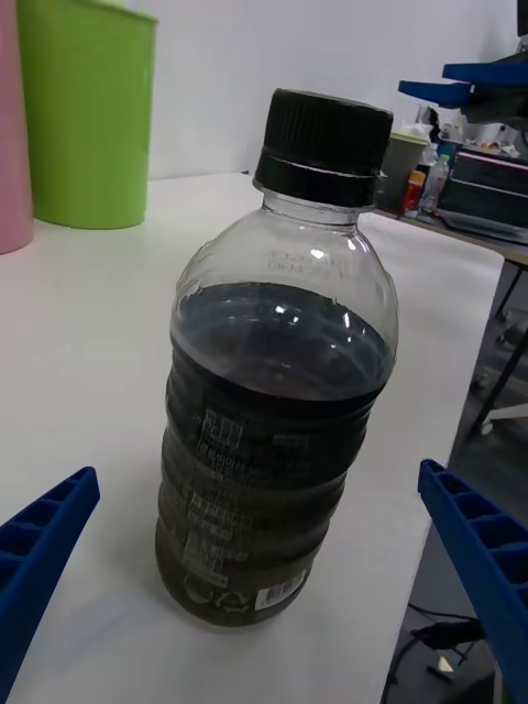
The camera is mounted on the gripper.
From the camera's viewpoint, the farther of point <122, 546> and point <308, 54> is point <308, 54>.
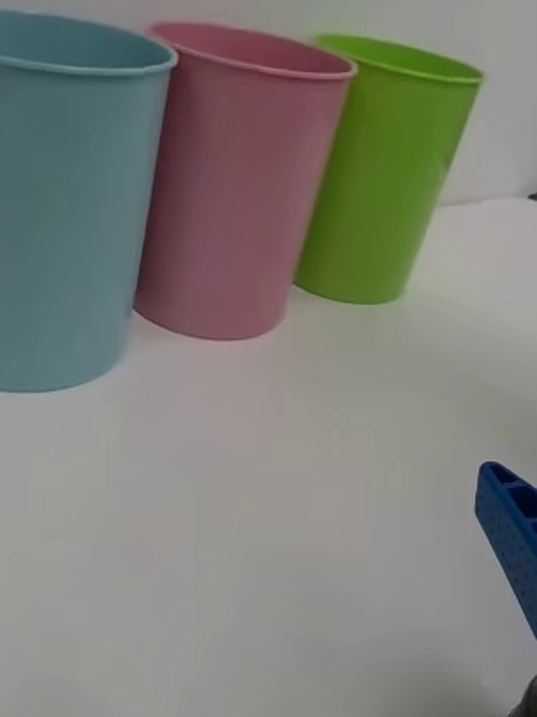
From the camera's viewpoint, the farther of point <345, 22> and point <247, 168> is point <345, 22>.
